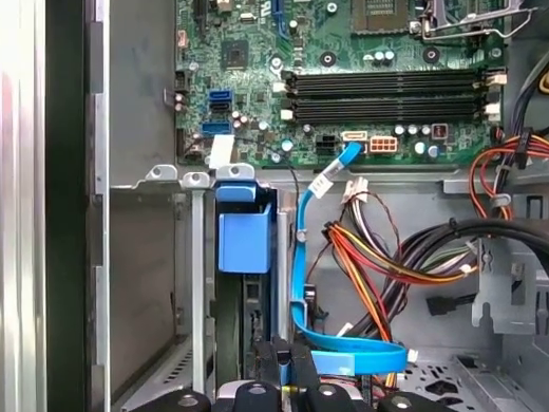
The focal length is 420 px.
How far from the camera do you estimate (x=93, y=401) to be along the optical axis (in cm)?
18.2

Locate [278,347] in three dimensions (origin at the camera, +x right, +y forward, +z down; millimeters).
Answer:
(1, 157, 53)

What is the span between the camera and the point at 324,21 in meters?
0.321

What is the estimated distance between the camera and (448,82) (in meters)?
0.307

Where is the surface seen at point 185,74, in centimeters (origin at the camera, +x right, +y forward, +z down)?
(-7.0, 32.3, -10.3)

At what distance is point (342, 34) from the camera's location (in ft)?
1.050

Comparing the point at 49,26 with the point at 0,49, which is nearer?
the point at 49,26

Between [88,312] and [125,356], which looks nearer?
[88,312]

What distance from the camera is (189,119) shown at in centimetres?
33.2

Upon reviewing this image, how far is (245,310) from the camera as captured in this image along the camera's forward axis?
0.191 meters

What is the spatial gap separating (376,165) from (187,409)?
0.846 ft

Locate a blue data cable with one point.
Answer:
[300,265]

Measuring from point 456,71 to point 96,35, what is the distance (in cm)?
24.7

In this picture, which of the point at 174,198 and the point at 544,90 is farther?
the point at 174,198

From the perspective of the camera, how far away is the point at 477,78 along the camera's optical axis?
30.2 cm

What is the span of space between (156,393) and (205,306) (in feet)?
0.229

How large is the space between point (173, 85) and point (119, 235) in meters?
0.145

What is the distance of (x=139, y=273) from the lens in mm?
273
